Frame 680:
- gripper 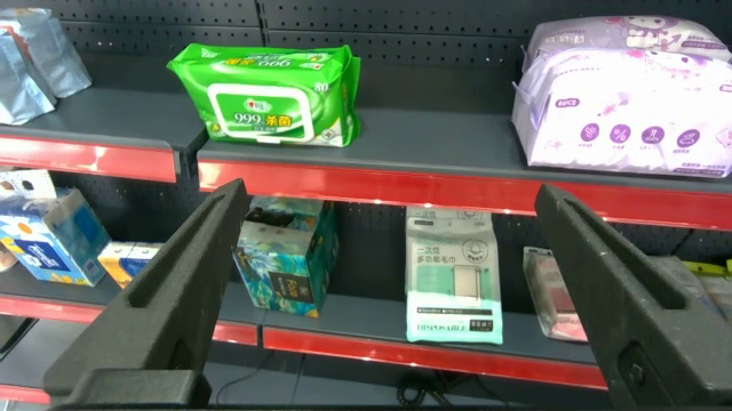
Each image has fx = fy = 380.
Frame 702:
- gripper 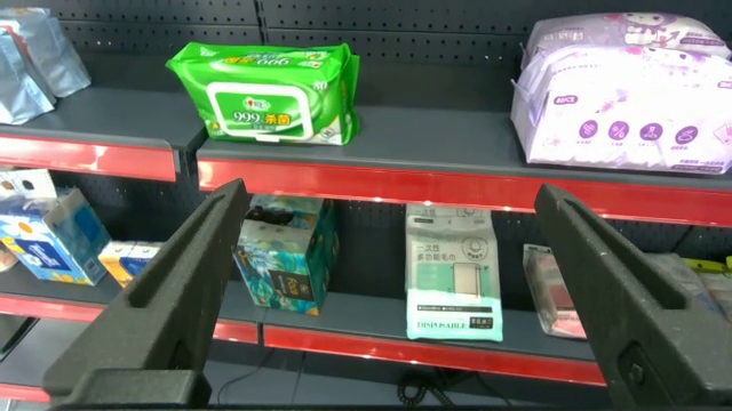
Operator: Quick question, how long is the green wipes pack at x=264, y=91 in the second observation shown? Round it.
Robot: 0.19 m
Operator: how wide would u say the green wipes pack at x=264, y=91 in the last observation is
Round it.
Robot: 0.11 m
